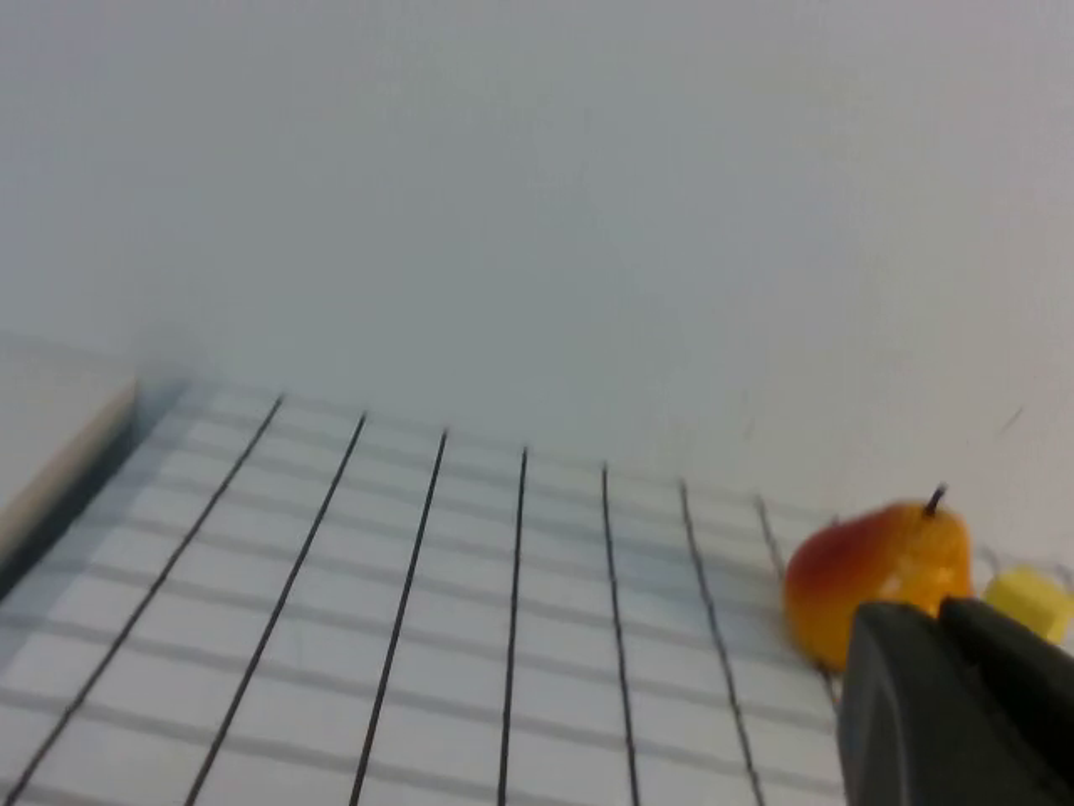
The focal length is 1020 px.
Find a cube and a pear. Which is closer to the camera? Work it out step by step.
Cube: pixel (1027, 601), depth ~ 52.4 cm
Pear: pixel (866, 571), depth ~ 46.1 cm
Comparison: 46.1 < 52.4
Closer: pear
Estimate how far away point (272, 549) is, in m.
0.47
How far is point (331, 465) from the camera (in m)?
0.55
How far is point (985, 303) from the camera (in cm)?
58.3
